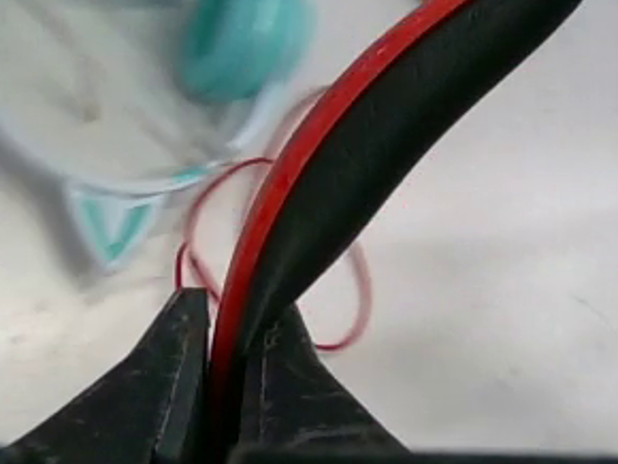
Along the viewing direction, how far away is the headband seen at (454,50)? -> Approx. 116 millimetres
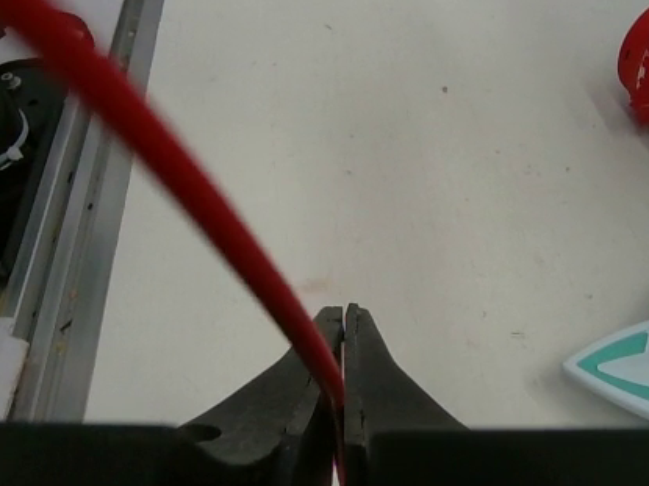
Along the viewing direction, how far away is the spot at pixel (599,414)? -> Approx. 258 millimetres
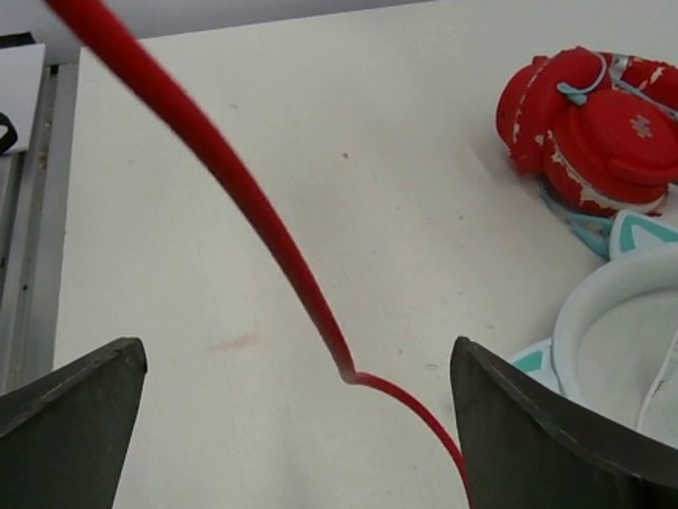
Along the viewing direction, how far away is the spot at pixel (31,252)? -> Approx. 418 millimetres
